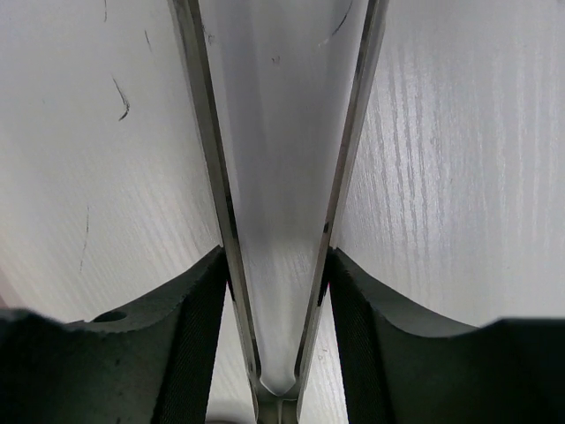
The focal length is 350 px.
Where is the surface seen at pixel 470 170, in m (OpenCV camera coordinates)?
(0.071, -0.016, 0.131)

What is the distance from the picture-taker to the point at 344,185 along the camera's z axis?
0.137m

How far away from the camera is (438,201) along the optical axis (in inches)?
5.41

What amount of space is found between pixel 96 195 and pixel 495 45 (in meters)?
0.159

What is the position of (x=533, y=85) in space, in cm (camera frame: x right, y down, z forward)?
(8.6, -4.3, 11.8)

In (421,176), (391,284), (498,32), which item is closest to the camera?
(498,32)

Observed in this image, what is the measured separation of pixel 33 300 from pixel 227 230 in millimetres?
110

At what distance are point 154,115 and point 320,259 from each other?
8.9 cm

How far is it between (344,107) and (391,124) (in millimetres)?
18

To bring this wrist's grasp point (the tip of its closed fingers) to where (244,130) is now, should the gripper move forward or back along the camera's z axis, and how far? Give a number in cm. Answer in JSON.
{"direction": "back", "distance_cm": 2.0}

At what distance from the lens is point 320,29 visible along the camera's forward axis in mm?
114

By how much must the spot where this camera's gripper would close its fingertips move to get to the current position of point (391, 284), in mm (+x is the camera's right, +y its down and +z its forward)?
(51, 15, 6)

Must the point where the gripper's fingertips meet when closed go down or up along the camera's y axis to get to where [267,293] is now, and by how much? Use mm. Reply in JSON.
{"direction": "down", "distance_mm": 20}

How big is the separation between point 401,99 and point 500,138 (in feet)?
0.132

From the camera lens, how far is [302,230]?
5.75 inches

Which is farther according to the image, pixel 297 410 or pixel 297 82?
pixel 297 410

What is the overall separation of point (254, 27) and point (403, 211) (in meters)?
0.088

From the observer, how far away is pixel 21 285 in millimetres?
167

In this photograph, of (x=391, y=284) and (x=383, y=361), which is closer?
(x=383, y=361)

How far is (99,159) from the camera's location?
137 mm

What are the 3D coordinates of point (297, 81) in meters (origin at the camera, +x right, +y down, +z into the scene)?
(0.005, -0.046, 0.121)

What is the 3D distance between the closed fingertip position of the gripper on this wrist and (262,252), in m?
0.007

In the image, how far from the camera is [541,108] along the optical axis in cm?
12.0

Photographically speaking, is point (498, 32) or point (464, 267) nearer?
point (498, 32)

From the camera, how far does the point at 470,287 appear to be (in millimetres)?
154

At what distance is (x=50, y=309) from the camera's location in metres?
0.173

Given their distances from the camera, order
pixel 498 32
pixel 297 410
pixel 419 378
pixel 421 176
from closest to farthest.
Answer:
pixel 419 378, pixel 498 32, pixel 421 176, pixel 297 410
